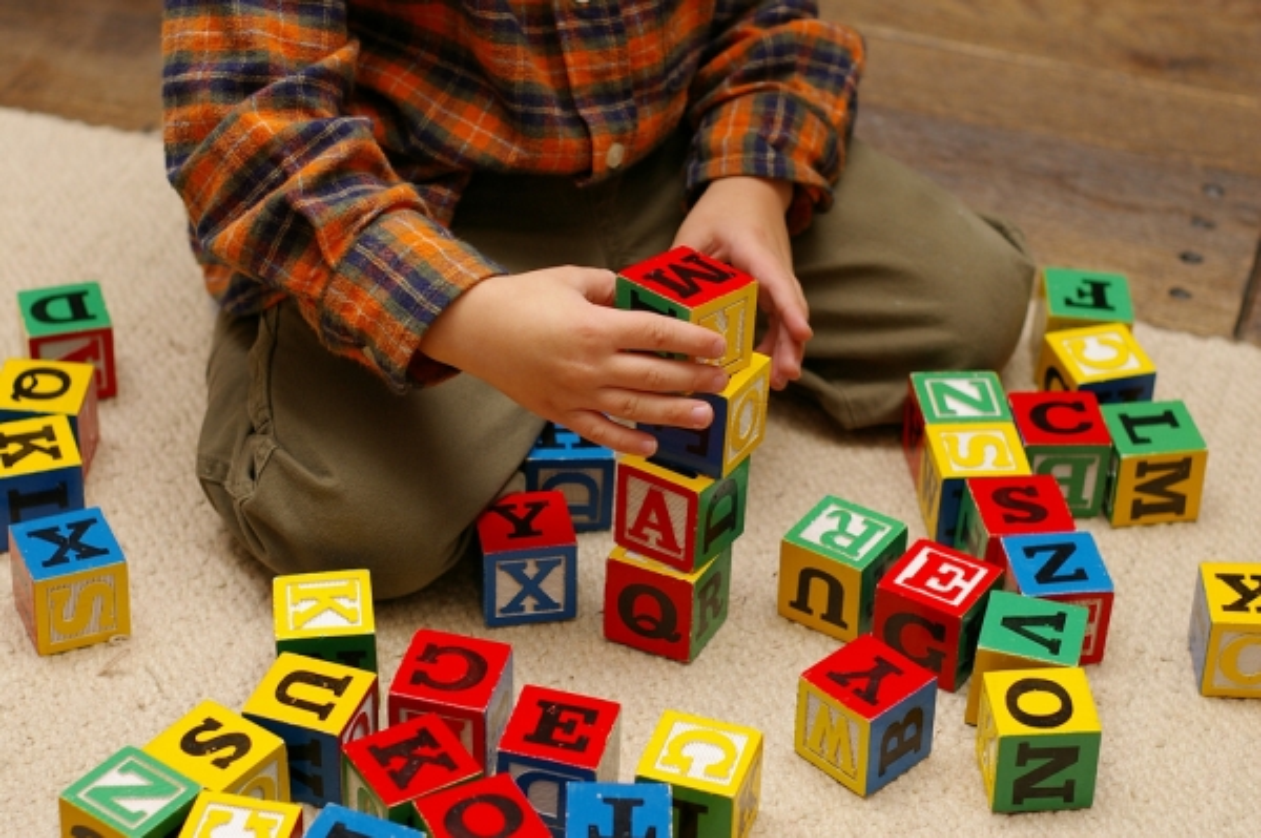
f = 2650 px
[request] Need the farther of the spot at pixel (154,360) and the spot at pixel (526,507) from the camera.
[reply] It would be the spot at pixel (154,360).
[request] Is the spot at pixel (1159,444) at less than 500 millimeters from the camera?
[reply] No.
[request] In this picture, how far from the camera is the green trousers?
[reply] The green trousers sits about 1132 millimeters away.
